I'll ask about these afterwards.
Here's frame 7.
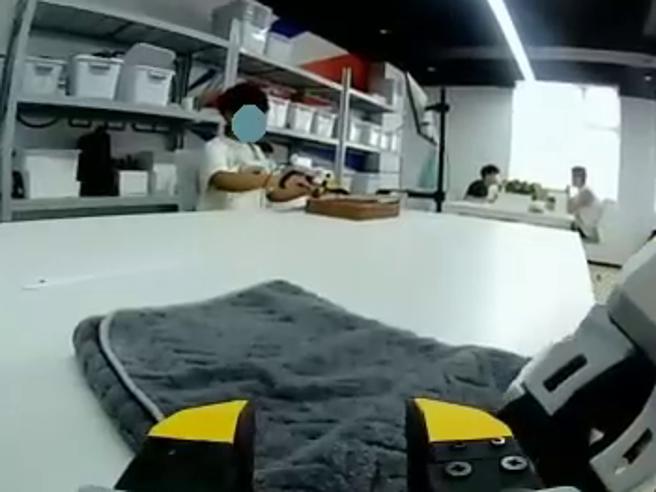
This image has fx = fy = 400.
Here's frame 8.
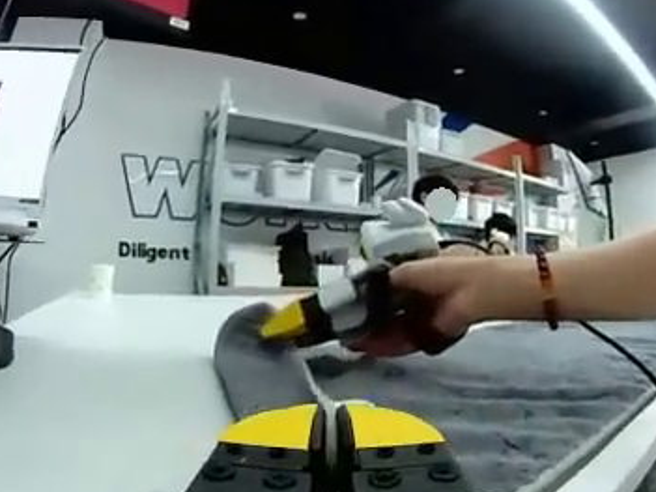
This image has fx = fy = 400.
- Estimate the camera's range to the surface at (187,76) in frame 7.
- ~9.4 ft
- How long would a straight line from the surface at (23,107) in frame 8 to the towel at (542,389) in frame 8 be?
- ~1.9 ft
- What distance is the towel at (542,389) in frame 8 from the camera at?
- ~0.8 ft
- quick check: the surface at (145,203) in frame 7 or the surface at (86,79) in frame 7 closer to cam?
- the surface at (86,79) in frame 7
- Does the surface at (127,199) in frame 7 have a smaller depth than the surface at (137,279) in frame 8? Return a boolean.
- true
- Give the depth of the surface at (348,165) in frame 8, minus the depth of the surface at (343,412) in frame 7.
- 8.3 ft
